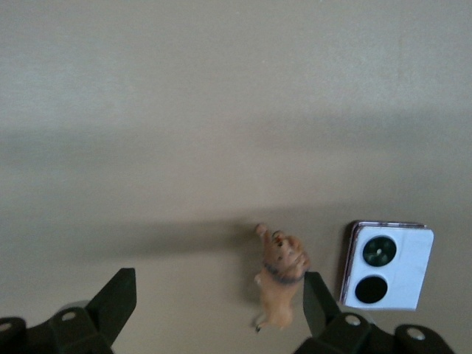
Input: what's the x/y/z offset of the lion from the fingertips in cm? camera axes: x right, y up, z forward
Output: [4.1, -1.0, 4.5]
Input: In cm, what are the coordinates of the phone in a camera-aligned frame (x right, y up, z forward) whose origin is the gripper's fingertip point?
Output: [14.6, -1.5, 9.3]
